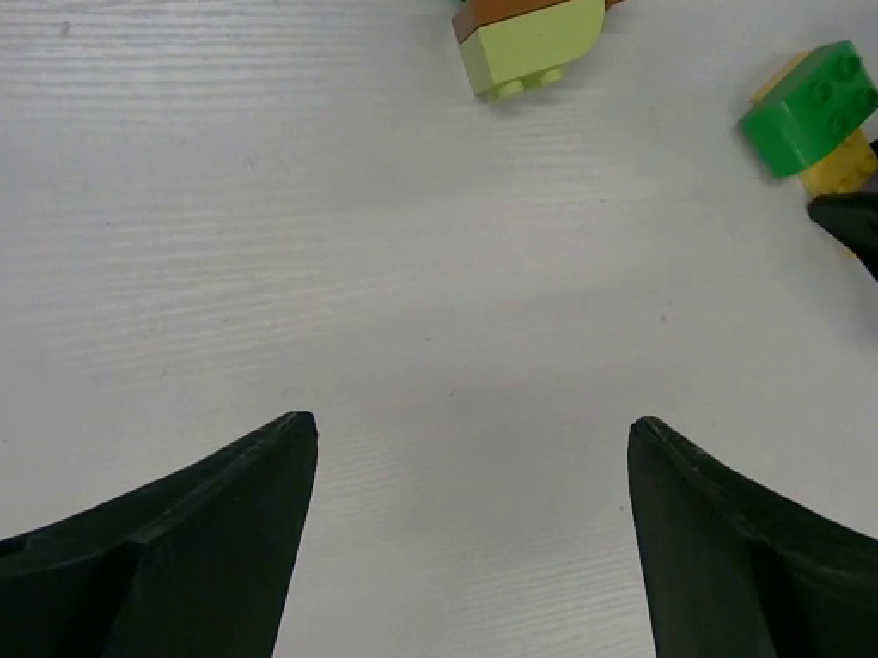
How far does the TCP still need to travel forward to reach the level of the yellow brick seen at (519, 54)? 14.3 cm
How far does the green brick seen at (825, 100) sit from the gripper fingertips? 21.2 cm
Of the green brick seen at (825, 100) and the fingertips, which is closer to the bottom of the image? the fingertips
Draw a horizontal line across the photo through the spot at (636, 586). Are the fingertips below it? no
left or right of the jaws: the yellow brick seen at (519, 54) right
